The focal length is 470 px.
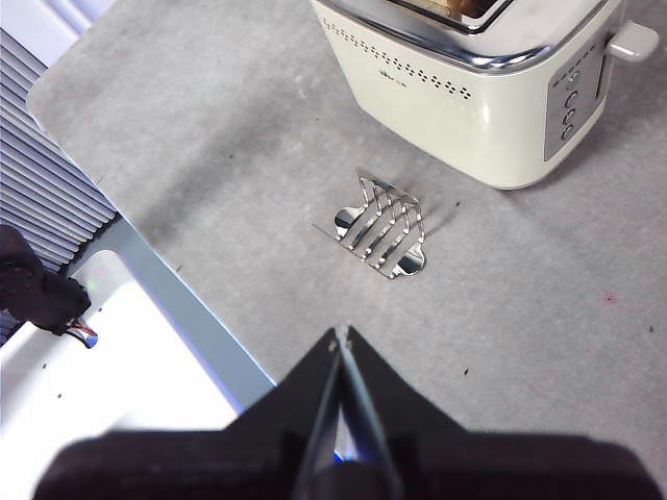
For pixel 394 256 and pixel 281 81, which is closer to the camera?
pixel 394 256

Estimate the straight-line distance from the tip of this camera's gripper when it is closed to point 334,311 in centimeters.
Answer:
34.7

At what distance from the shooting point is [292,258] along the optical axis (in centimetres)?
50.9

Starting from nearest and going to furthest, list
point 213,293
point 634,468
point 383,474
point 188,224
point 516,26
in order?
point 634,468
point 383,474
point 516,26
point 213,293
point 188,224

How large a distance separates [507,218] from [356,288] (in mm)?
159

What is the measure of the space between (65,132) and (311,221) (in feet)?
1.557

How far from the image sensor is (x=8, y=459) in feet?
1.754

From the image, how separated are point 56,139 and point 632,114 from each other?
0.776 metres

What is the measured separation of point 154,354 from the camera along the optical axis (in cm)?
52.3

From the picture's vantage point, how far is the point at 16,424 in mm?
549

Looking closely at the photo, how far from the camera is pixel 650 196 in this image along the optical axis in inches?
16.21

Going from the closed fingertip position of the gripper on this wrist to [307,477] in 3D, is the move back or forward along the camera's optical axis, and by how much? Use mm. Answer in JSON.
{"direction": "back", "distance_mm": 47}

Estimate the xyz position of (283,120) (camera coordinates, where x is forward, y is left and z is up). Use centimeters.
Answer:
(59.5, 7.3, 16.2)

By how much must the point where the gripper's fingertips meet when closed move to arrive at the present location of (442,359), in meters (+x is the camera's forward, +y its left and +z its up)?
(0.293, -0.088, -0.069)

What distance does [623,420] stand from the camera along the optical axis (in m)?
0.354

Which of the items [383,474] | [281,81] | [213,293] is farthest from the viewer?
[281,81]

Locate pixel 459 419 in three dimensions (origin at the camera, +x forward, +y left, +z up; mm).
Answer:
(392, -97, -142)

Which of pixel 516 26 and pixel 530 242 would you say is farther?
pixel 530 242

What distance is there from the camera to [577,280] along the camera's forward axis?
0.404 meters

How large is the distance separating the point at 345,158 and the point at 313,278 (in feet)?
0.482

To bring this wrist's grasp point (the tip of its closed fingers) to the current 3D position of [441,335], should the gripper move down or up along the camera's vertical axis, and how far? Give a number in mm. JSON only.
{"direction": "down", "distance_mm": 50}

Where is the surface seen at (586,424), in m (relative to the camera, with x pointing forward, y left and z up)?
(0.362, -0.187, -0.135)

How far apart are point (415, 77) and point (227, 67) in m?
0.390

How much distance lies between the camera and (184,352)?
1.683 ft

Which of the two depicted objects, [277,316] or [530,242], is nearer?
[530,242]

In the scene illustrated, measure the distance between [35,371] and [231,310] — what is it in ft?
0.889

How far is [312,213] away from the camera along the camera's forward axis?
0.524 metres
